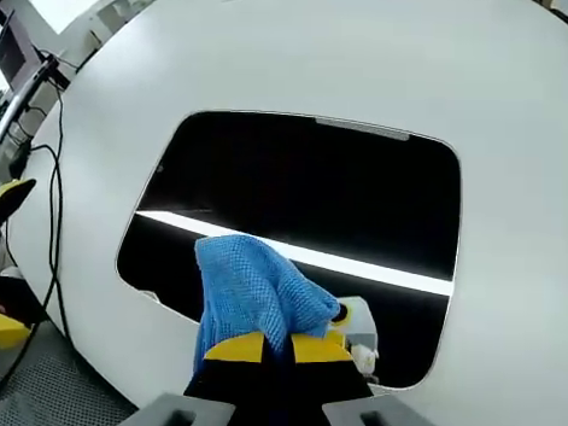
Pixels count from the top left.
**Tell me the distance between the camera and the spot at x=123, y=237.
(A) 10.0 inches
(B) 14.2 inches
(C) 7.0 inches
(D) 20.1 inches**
C

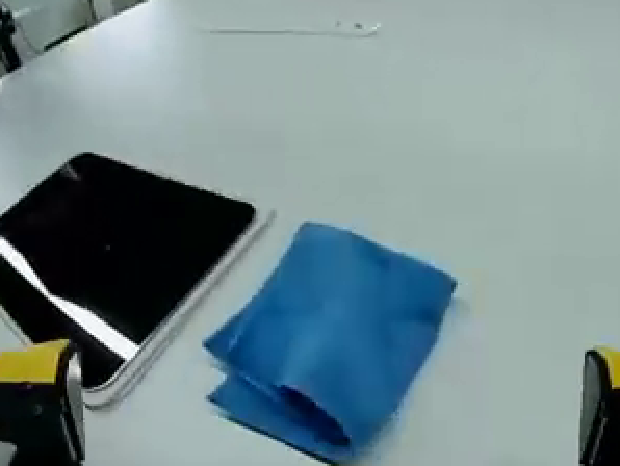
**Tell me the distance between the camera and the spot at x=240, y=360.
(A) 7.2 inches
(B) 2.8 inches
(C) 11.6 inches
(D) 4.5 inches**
A

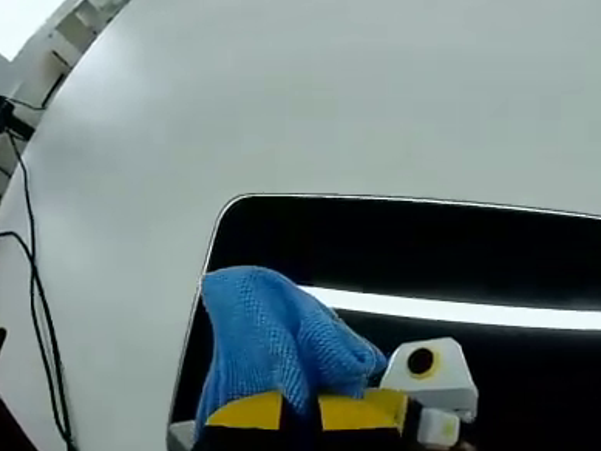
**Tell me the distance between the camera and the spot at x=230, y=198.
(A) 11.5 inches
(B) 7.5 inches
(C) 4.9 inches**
B

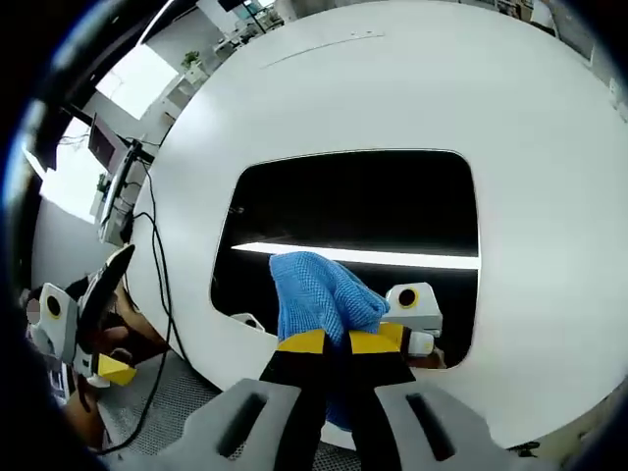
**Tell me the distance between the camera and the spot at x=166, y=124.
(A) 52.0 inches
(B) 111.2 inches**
B

